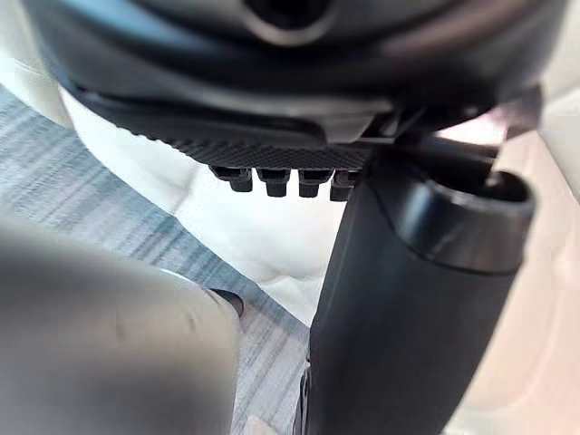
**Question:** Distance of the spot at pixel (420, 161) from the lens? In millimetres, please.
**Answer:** ~51 millimetres

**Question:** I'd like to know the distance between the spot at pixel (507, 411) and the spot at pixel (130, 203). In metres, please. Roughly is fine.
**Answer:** ~0.80 metres

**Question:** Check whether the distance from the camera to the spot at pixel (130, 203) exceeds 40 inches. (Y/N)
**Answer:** N

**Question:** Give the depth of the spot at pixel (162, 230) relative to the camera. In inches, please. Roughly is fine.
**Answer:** ~24 inches

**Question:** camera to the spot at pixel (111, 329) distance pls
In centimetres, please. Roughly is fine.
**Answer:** ~7 centimetres

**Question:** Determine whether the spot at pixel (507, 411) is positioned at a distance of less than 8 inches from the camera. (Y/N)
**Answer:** N

